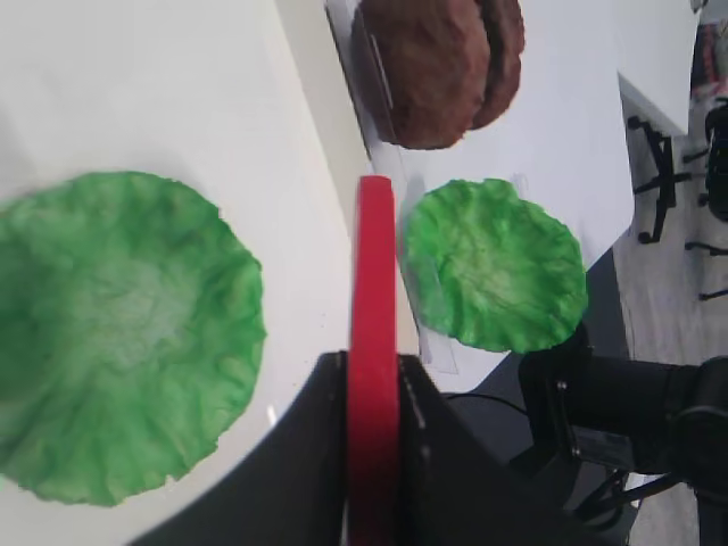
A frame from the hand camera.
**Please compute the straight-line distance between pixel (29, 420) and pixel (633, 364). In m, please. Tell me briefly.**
Straight-line distance, pixel (29, 420) to pixel (633, 364): 0.455 m.

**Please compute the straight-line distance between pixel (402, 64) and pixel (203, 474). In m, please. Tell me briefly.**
Straight-line distance, pixel (402, 64) to pixel (203, 474): 0.218 m.

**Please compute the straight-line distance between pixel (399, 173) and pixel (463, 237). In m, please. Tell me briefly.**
Straight-line distance, pixel (399, 173) to pixel (463, 237): 0.056 m.

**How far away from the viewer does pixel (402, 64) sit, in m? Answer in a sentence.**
Relative to the camera, pixel (402, 64) sits at a depth of 0.282 m.

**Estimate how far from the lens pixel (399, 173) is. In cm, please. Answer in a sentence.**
The camera is separated from pixel (399, 173) by 34.8 cm.

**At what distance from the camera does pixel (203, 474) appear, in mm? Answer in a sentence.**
Pixel (203, 474) has a depth from the camera of 253 mm.

